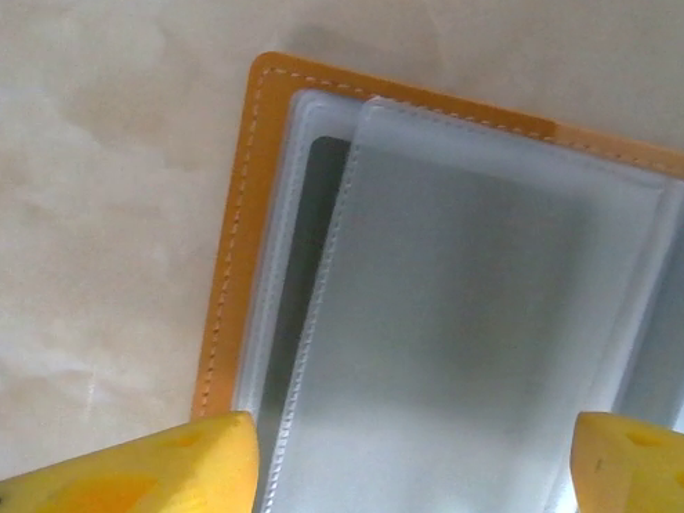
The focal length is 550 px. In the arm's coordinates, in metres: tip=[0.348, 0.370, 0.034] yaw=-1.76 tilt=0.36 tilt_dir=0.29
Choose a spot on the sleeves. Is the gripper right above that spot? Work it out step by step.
Sleeves: pixel (481, 311)
Spot straight below the gripper: (426, 406)
Offset right in the picture ≈ 0.011 m
Offset up in the picture ≈ 0.019 m
Picture right, in the arm's axes = (cos(yaw), sin(yaw)) = (cos(-1.76), sin(-1.76)) = (-0.188, -0.982)
Picture up, in the arm's axes = (-sin(yaw), cos(yaw)) = (0.982, -0.188)
Move = offset right × picture right + offset up × picture up = 0.011 × (-0.188, -0.982) + 0.019 × (0.982, -0.188) = (0.017, -0.014) m
New position = tip + move = (0.348, 0.370) + (0.017, -0.014) = (0.365, 0.356) m
Distance to move = √(0.017² + (-0.014)²) = 0.022 m
Lined up (within 0.02 m)? 0.022 ≥ 0.02, so no
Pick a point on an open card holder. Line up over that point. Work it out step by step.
Open card holder: pixel (232, 242)
Spot straight below the gripper: (426, 406)
Offset right in the picture ≈ -0.043 m
Offset up in the picture ≈ 0.030 m
Picture right, in the arm's axes = (cos(yaw), sin(yaw)) = (cos(-1.76), sin(-1.76)) = (-0.188, -0.982)
Picture up, in the arm's axes = (-sin(yaw), cos(yaw)) = (0.982, -0.188)
Move = offset right × picture right + offset up × picture up = -0.043 × (-0.188, -0.982) + 0.030 × (0.982, -0.188) = (0.038, 0.037) m
New position = tip + move = (0.348, 0.370) + (0.038, 0.037) = (0.386, 0.407) m
Distance to move = √(0.038² + 0.037²) = 0.053 m
Lined up to begin with (within 0.02 m)? 0.053 ≥ 0.02, so no
